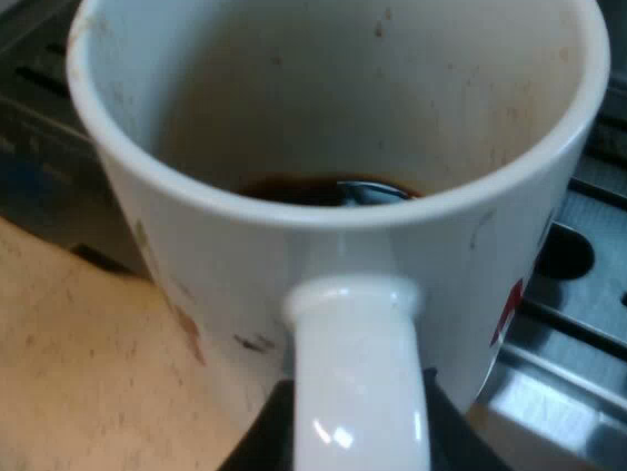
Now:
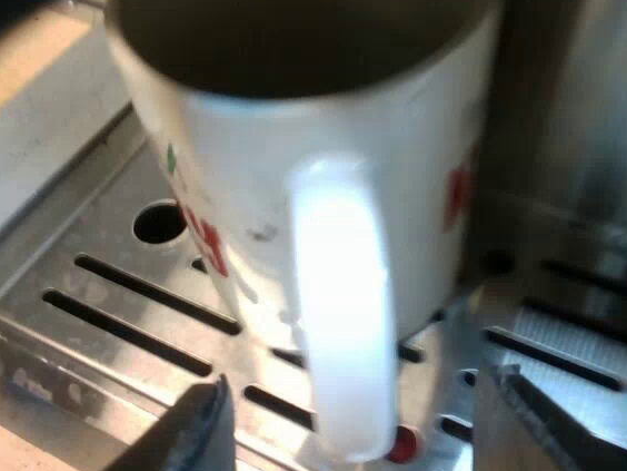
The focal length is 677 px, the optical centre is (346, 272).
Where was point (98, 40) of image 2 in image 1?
out of view
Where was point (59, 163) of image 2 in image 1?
out of view
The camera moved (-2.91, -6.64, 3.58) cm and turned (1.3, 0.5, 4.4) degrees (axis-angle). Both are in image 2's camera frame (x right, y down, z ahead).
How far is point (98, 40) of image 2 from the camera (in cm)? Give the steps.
Same point in image 1: out of view, so can't triangulate
Estimated depth ~ 32.2 cm
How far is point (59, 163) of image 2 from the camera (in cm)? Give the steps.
Same point in image 1: out of view, so can't triangulate
Estimated depth ~ 27.5 cm
